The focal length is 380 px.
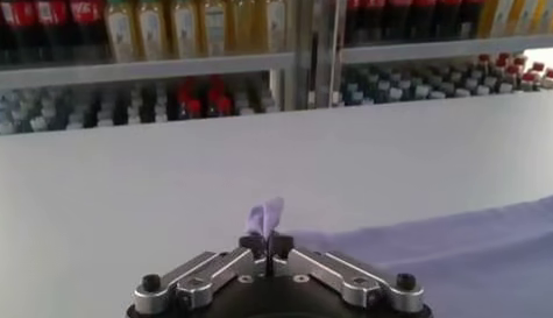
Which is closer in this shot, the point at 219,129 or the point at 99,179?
the point at 99,179

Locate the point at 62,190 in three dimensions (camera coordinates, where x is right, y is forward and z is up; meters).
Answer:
(-0.175, 0.299, -0.026)

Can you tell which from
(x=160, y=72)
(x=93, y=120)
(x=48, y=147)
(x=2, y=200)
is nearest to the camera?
(x=2, y=200)

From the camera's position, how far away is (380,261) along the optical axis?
252mm

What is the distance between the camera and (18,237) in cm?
25.3

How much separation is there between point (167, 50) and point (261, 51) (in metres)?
0.23

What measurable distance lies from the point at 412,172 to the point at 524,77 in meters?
1.07

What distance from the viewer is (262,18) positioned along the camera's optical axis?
0.91 metres

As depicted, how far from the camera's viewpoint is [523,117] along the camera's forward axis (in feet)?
1.50

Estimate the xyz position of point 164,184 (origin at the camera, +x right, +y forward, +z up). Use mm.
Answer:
(-94, 314, -21)

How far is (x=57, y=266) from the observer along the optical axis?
233 mm

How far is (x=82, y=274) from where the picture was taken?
22.8cm

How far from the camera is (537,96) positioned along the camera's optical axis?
51.1 centimetres

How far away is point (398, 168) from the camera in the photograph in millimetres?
351

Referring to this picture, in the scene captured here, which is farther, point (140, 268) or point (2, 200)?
point (2, 200)

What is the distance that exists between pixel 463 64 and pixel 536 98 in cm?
92.8

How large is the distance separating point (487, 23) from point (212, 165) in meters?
1.03

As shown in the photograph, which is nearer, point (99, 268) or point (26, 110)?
point (99, 268)

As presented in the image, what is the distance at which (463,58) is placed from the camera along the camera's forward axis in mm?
1350

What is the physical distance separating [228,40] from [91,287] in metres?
0.79

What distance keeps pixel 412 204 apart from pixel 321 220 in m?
0.08

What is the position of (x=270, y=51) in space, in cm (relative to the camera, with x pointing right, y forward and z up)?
(-1.6, 93.6, 26.4)

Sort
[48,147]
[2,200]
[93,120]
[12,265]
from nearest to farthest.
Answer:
[12,265] < [2,200] < [48,147] < [93,120]
